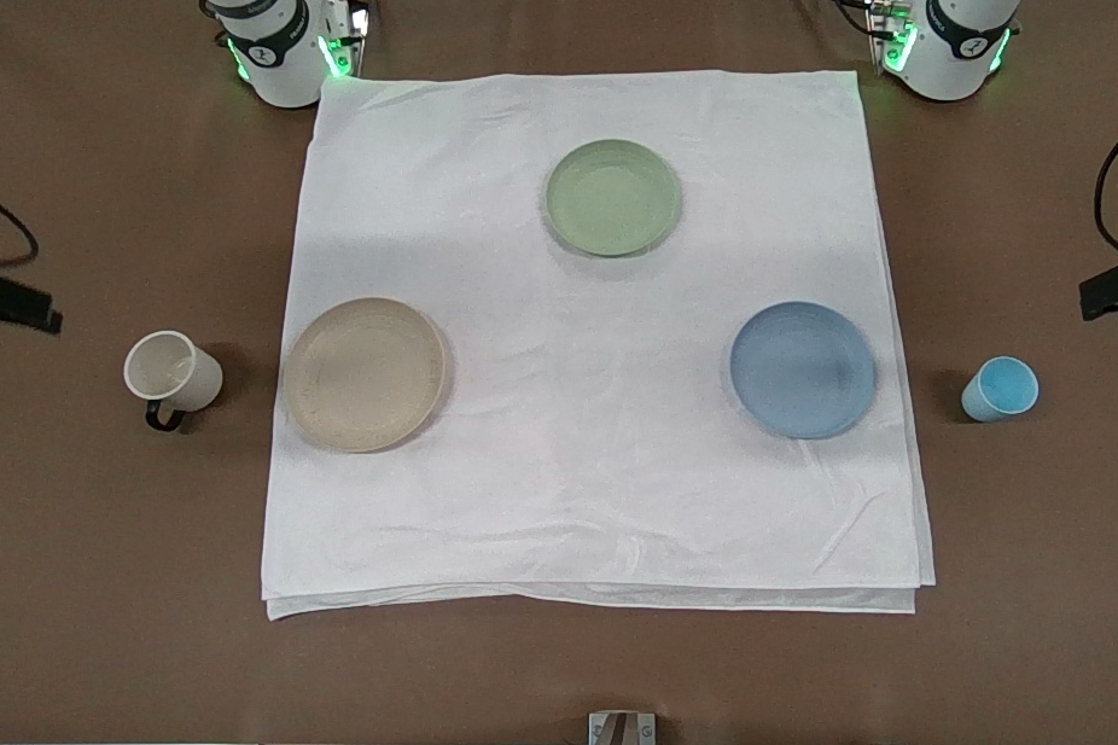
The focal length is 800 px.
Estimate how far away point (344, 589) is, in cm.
100.8
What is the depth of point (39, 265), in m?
1.201
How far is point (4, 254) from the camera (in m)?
1.202
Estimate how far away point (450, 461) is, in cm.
107.8
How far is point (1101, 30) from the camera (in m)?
1.323
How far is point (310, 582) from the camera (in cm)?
101.4
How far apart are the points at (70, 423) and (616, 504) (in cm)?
77.3
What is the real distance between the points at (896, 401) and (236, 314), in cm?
95.3
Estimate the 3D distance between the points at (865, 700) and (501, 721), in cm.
44.4
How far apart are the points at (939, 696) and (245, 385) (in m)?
1.008
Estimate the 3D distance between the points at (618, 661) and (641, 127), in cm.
78.1
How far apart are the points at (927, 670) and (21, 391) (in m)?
1.282
